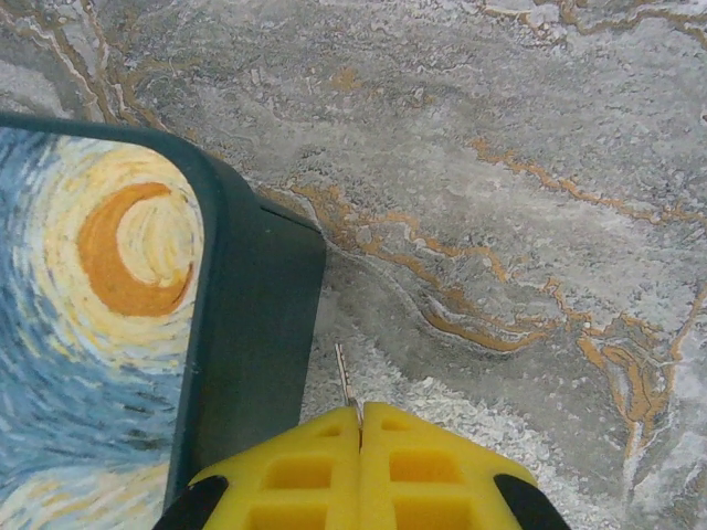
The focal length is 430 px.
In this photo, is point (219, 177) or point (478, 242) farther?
point (478, 242)

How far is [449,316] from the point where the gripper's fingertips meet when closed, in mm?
49

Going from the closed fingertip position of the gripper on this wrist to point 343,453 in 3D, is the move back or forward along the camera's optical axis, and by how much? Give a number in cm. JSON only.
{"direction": "back", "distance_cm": 2.3}

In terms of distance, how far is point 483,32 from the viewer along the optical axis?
0.423ft

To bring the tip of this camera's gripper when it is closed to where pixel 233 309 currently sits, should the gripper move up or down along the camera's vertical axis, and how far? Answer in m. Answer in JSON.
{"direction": "up", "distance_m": 0.028}

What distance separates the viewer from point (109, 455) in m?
0.06

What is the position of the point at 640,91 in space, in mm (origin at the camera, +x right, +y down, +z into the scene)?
(81, -50, 122)

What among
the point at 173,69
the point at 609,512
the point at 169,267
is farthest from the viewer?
the point at 173,69

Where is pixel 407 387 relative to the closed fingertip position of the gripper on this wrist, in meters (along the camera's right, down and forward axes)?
(0.015, 0.001, 0.037)

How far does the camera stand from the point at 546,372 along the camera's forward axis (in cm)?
12.4

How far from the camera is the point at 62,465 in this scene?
0.213 feet

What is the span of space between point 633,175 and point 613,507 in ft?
0.31

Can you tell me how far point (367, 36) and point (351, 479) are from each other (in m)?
0.13

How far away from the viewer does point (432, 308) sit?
0.425 feet

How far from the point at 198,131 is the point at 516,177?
103 mm

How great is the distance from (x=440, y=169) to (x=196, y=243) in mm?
87

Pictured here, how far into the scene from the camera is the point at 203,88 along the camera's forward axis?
143 mm

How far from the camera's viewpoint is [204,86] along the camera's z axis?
0.14 m

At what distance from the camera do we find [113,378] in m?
0.06

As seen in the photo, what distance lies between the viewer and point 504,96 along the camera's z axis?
12.8 cm

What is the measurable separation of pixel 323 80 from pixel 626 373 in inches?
4.95

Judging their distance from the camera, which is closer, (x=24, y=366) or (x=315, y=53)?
(x=24, y=366)

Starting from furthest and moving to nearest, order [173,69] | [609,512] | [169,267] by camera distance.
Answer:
[173,69] > [609,512] > [169,267]

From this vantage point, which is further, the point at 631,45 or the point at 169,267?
the point at 631,45

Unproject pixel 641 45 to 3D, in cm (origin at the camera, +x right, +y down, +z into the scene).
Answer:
(8.2, -6.3, 12.2)

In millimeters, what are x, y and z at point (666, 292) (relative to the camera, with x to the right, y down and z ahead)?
(87, 7, 120)
